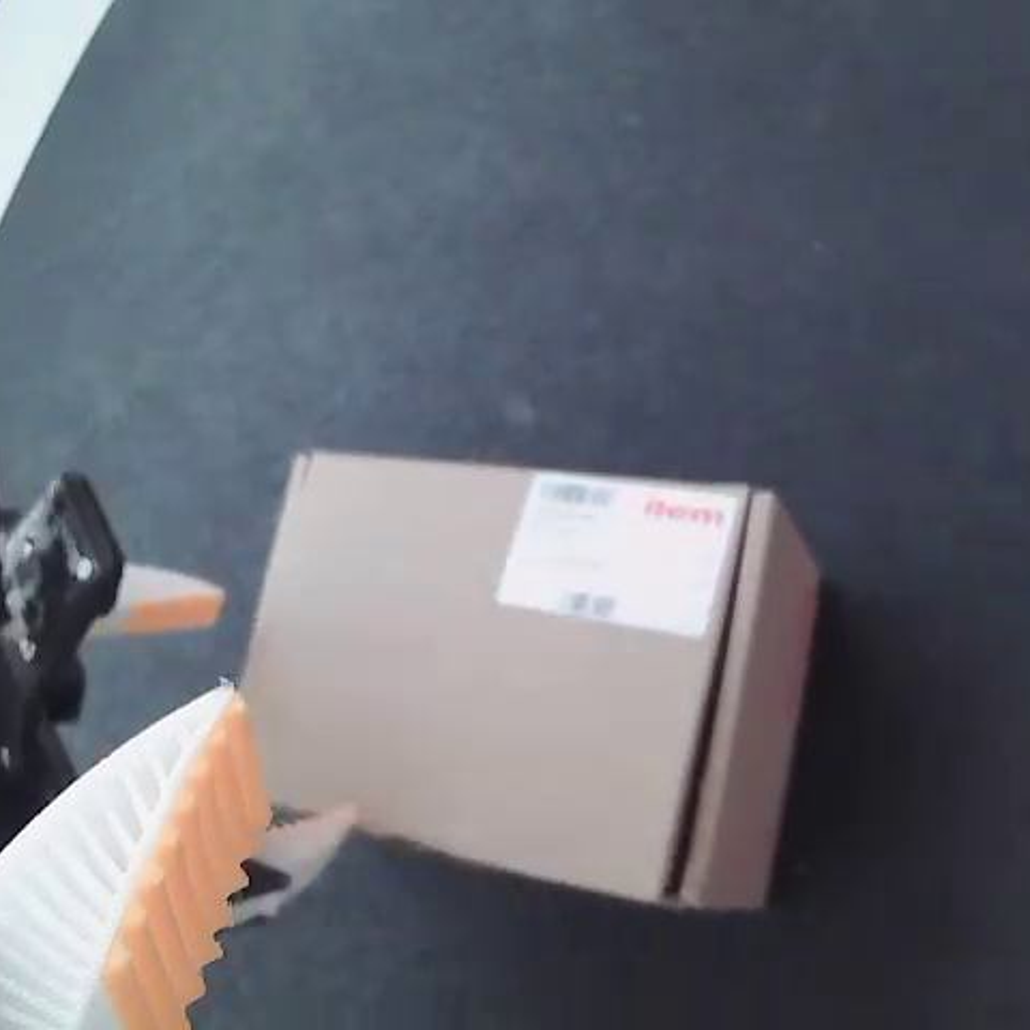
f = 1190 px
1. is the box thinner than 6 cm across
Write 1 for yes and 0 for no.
0
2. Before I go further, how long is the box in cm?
About 19.5 cm
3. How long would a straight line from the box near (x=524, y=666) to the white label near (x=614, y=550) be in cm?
About 4.5 cm
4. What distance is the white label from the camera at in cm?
About 36.0 cm
